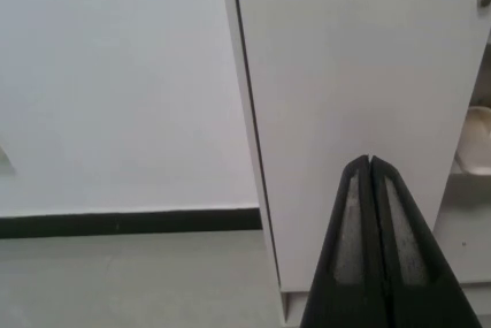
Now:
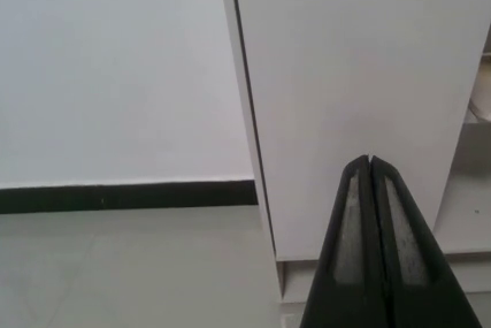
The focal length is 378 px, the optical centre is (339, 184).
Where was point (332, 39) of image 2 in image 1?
[333, 120]
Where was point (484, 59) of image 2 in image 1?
[470, 110]
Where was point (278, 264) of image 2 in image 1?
[282, 292]
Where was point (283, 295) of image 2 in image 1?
[286, 319]
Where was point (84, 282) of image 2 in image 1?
[101, 305]
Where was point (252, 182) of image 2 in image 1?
[257, 208]
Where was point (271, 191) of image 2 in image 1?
[278, 237]
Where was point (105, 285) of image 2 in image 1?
[120, 309]
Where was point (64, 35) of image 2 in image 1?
[88, 84]
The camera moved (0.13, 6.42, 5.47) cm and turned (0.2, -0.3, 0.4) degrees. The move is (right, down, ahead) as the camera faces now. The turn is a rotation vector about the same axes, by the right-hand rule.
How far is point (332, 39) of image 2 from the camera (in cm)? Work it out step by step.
In image 1: (333, 120)
Lens distortion: small
Without the rotation = (333, 120) rotated by (-0.2, 0.3, -0.4) degrees = (335, 121)
Disparity in y = 121 − 39 = 82 px
Pixels from centre = 121 − 184 = -63 px
Depth = (focal length × move down − pixels from centre × move ahead) / disparity = (378 × 6.42 − (-63) × 5.47) / 82 = (2426.76 − (-344.61)) / 82 = 2771.37 / 82 = 33.8 cm
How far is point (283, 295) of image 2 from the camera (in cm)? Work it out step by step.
In image 1: (286, 319)
Lens distortion: small
Without the rotation = (286, 319) rotated by (-0.2, 0.3, -0.4) degrees = (289, 321)
Disparity in y = 321 − 295 = 26 px
Pixels from centre = 321 − 184 = 137 px
Depth = (focal length × move down − pixels from centre × move ahead) / disparity = (378 × 6.42 − 137 × 5.47) / 26 = (2426.76 − 749.39) / 26 = 1677.37 / 26 = 64.5 cm
